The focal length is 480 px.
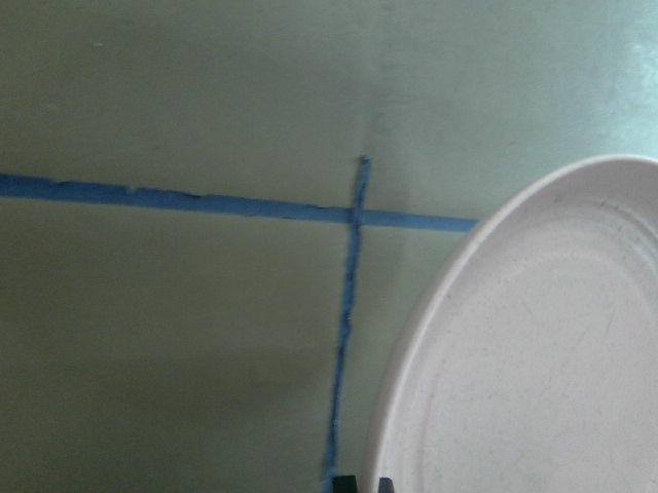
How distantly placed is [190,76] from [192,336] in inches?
5.23

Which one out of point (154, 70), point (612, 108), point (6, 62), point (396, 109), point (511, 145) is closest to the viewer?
point (6, 62)

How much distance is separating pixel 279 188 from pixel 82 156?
98 millimetres

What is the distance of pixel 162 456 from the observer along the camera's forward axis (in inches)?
9.76

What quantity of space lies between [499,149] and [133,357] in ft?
0.903

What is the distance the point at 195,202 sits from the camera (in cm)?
24.6

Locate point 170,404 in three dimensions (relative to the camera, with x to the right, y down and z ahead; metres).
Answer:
(-0.082, 0.080, 0.248)

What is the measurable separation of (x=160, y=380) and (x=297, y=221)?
0.111m

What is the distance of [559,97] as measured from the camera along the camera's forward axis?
375 mm

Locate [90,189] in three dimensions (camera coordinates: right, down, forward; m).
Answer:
(-0.111, -0.028, 0.222)

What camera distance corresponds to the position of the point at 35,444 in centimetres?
21.9

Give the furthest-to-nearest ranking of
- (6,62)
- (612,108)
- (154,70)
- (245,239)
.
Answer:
(612,108) → (245,239) → (154,70) → (6,62)

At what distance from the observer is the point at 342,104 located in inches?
11.06

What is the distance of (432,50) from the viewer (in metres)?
0.310

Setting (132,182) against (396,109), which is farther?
(396,109)

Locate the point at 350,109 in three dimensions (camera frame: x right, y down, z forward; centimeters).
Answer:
(1.2, -8.3, 28.4)

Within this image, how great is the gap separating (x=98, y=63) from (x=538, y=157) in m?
0.304

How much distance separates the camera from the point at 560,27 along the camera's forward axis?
36.9 centimetres

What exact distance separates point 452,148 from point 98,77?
8.55 inches

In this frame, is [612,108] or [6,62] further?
[612,108]

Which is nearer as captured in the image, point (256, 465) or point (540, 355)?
point (540, 355)

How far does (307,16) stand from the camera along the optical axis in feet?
0.872

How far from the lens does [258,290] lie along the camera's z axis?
0.873 feet
